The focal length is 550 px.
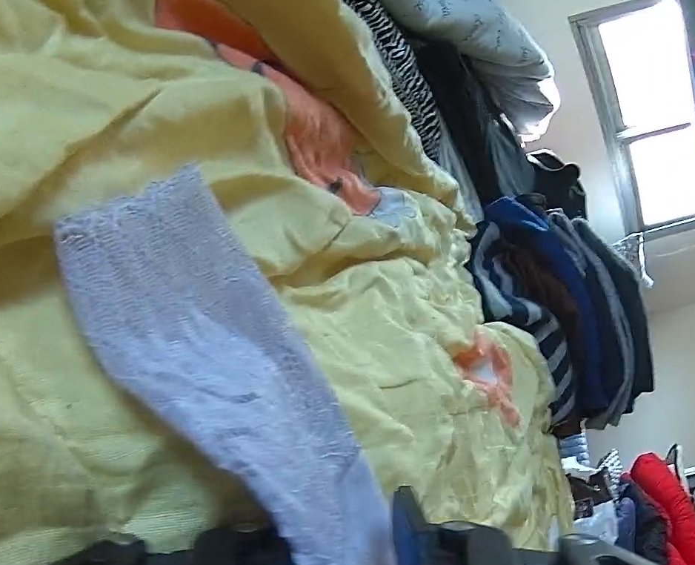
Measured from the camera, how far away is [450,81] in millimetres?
673

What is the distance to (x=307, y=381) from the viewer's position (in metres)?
0.148

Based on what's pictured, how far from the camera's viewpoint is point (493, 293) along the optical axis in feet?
1.711

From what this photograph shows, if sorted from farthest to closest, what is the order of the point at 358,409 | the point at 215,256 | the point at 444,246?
the point at 444,246
the point at 358,409
the point at 215,256

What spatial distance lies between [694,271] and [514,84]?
2.117m

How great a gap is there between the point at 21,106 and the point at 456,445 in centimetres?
25.2

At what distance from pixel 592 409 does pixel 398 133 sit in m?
0.420

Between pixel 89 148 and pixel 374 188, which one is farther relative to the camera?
pixel 374 188

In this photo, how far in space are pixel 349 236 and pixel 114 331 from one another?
0.541 feet

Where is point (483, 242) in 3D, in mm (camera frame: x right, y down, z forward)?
(155, -49, 623)

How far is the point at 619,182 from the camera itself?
208.0 cm

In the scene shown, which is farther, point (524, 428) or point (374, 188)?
point (524, 428)

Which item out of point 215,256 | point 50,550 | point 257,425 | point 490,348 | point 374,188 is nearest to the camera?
point 50,550

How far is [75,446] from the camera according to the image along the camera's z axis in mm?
93

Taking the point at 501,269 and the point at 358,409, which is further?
the point at 501,269

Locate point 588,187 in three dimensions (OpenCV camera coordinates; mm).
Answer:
(980, -417, 2114)

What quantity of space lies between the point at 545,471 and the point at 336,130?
0.422m

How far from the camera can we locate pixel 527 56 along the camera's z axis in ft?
2.673

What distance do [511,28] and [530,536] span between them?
722mm

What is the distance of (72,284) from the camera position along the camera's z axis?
0.107 meters

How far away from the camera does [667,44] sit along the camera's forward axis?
1.638m

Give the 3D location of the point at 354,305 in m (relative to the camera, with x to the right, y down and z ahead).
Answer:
(0.003, 0.010, 0.260)

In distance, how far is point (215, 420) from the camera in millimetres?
108
